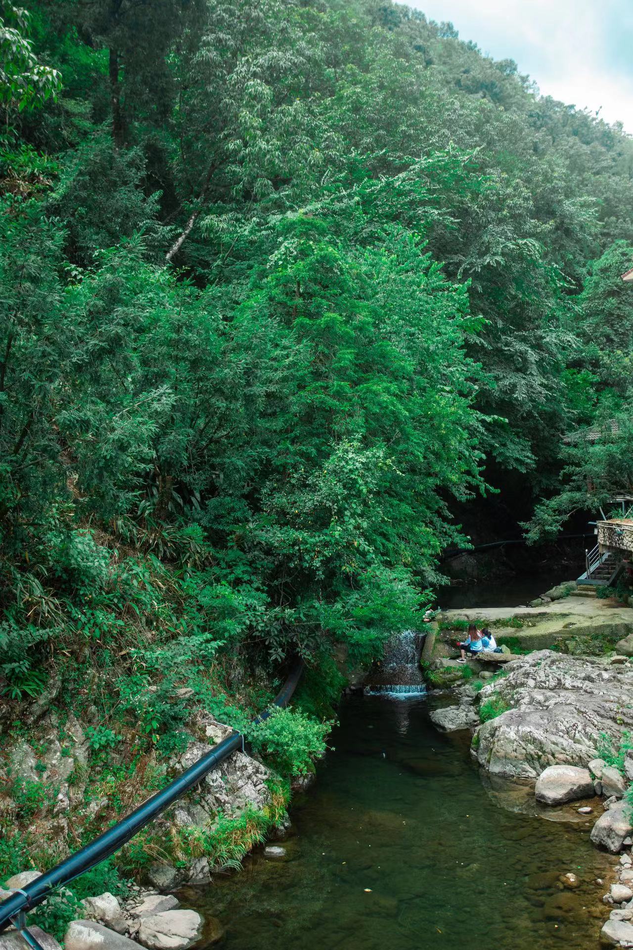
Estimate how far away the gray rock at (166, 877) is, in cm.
564.1
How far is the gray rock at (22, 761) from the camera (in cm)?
559.4
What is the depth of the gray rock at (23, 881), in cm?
460.5
